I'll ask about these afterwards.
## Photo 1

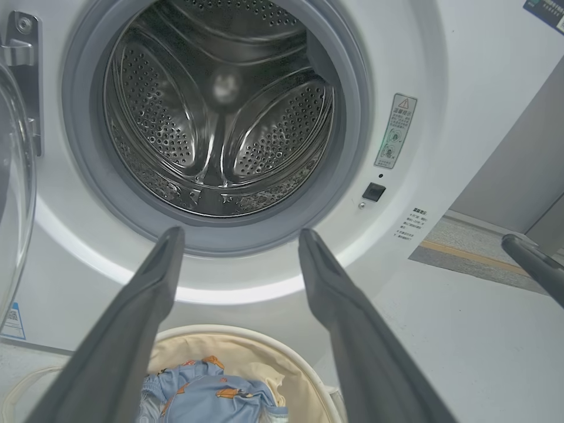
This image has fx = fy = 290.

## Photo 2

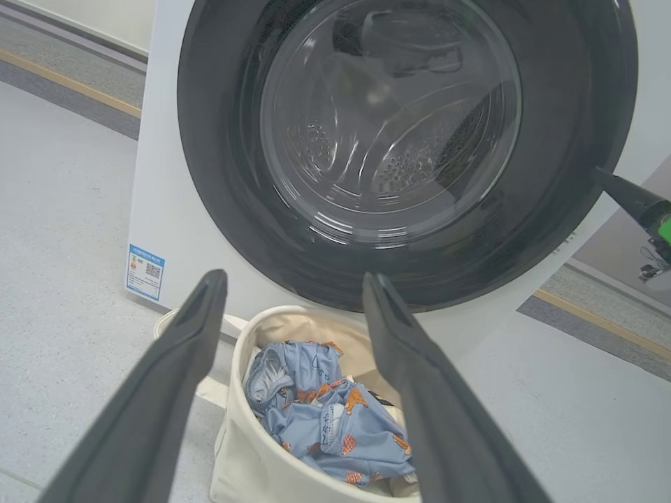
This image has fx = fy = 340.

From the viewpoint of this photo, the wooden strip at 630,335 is 132.2cm away.
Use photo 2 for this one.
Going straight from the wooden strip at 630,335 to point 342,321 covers 132.7cm.
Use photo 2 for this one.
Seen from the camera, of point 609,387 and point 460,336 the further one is point 609,387.
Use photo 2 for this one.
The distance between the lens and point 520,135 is 38.1cm.
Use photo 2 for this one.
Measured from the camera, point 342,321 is 56.2cm away.
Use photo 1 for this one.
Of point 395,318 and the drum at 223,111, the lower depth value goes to the drum at 223,111.
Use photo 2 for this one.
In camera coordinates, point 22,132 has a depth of 93.5cm.
